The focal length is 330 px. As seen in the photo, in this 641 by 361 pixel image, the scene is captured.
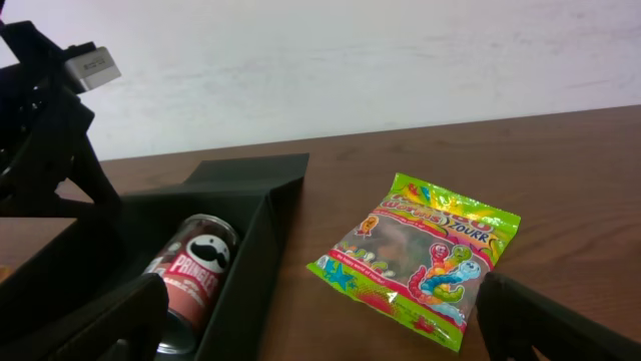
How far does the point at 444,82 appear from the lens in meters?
0.558

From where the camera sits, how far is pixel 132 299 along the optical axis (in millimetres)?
78

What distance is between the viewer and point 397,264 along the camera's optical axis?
0.950 feet

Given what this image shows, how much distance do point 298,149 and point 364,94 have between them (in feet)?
0.495

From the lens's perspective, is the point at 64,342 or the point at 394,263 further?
the point at 394,263

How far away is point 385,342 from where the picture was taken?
0.830ft

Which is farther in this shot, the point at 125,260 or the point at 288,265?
the point at 125,260

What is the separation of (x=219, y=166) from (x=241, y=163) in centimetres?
3.9

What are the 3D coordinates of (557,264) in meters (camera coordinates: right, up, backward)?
(0.219, -0.078, -0.294)

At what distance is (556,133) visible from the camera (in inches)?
20.07

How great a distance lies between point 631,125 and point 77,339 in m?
0.696

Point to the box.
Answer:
(255, 236)

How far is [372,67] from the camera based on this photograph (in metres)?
0.552

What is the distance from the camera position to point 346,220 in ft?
1.285

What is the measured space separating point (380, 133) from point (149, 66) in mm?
427

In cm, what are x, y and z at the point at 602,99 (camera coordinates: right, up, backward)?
(49.4, 13.7, -55.8)

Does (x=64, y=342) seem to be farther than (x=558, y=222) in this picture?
No

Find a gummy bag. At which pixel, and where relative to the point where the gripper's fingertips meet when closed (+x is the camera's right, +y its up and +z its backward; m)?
(421,256), offset (0.094, -0.035, -0.198)

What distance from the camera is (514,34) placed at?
1.691 feet
